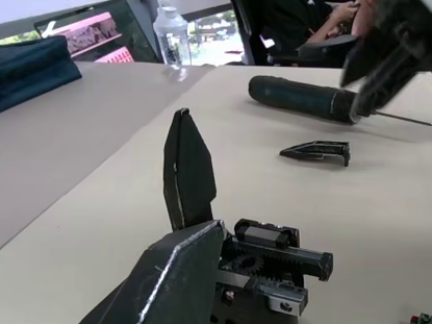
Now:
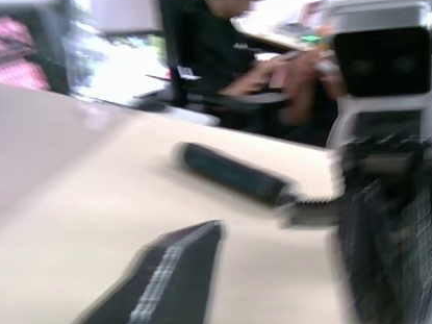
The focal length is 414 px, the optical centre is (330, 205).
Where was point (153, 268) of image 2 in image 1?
on the gripper
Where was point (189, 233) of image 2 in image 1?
on the gripper
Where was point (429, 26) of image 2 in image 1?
out of view
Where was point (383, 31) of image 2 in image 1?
out of view
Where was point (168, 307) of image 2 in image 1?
on the gripper
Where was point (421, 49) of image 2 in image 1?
out of view
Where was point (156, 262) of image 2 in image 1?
on the gripper
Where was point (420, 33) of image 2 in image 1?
out of view
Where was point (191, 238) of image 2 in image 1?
on the gripper
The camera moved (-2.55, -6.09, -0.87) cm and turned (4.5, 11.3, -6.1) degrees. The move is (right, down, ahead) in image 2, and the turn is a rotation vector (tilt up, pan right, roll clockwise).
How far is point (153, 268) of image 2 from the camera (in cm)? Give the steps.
In image 1: it moves with the camera, so can't triangulate
Depth by eye ≈ 7.0 cm
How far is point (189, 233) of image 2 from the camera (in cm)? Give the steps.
In image 1: it moves with the camera, so can't triangulate
Depth by eye ≈ 8.6 cm
